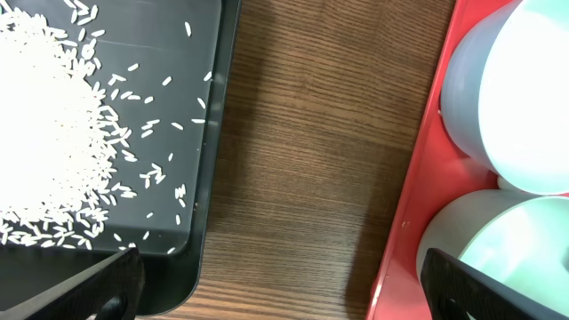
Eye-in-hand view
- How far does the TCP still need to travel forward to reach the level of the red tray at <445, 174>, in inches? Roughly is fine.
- 4 in.
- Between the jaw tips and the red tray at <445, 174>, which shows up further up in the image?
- The red tray at <445, 174>.
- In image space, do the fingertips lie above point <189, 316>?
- Yes.
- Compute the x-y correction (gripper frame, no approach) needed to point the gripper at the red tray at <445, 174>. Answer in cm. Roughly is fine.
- Right: 12 cm, down: 3 cm.
